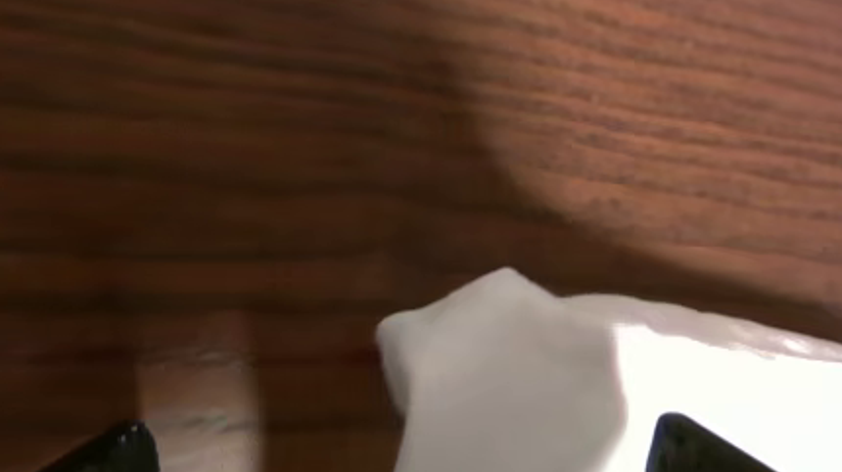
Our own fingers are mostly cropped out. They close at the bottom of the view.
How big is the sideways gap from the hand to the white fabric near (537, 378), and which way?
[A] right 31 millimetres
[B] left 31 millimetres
A
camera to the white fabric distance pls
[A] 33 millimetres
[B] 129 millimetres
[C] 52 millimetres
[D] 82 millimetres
B
